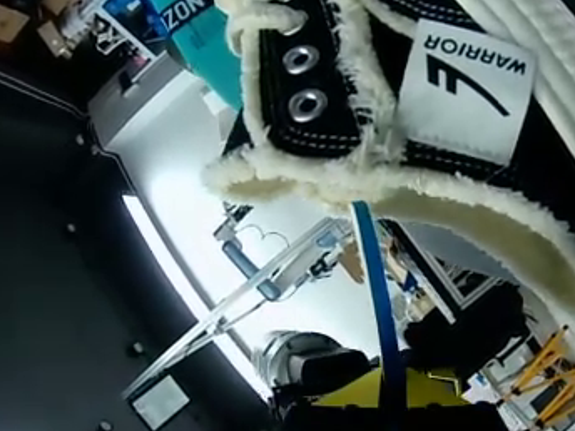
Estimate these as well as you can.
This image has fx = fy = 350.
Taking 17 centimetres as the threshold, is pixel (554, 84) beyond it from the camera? nope
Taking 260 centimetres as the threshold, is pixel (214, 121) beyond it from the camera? yep
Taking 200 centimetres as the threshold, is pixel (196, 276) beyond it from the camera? yep
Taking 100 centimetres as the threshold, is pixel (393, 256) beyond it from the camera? yep
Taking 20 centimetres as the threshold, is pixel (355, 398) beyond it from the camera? nope
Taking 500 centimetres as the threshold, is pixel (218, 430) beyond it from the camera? nope
